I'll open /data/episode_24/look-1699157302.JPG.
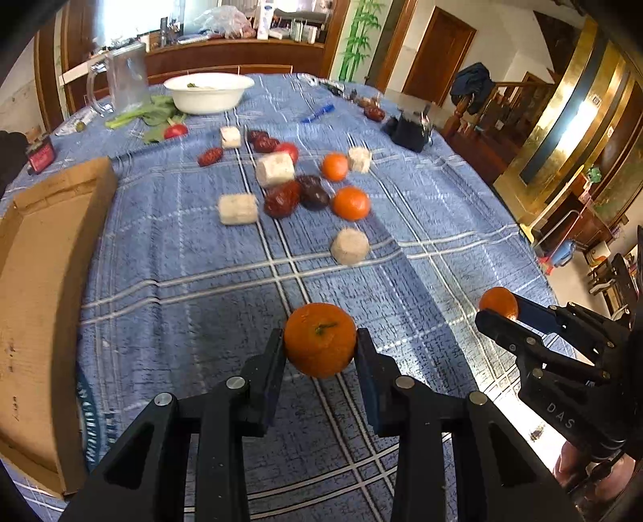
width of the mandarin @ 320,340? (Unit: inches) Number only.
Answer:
1.3
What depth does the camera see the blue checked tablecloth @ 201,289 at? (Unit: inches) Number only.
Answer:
6.4
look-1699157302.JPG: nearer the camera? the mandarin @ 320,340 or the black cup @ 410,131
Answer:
mandarin
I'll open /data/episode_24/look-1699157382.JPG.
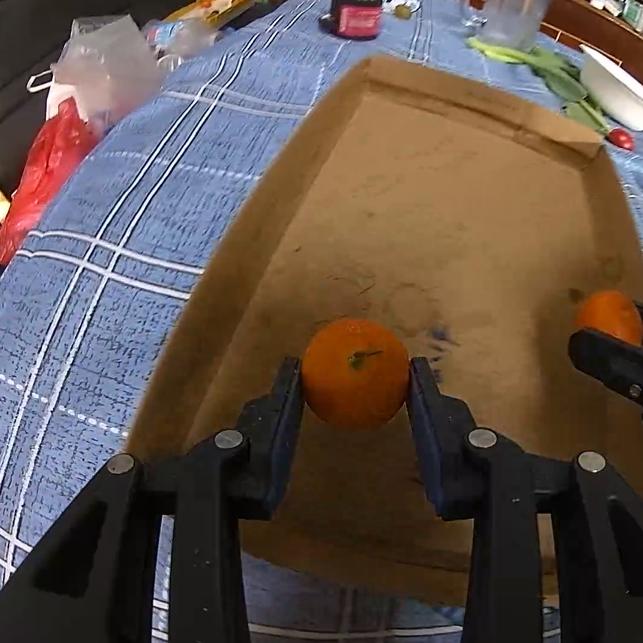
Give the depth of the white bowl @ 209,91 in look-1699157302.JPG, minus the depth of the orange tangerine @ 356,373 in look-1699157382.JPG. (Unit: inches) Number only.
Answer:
6.2
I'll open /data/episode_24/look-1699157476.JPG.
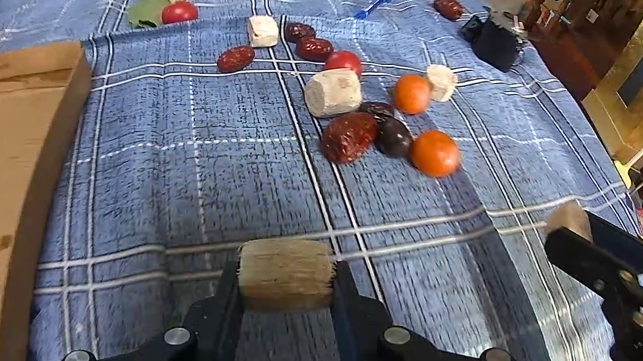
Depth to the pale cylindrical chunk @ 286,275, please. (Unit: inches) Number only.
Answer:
4.2
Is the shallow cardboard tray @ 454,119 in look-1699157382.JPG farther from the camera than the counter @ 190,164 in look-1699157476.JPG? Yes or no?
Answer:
Yes.
